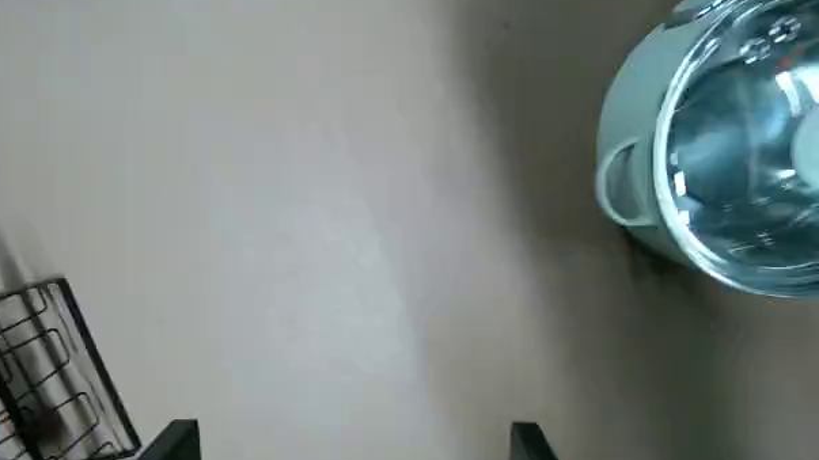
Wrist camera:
sideways offset of the pot at pixel (629, 141) from fingertips - 19.4 cm right
fingertip plane to the pot at pixel (629, 141) - 27.4 cm
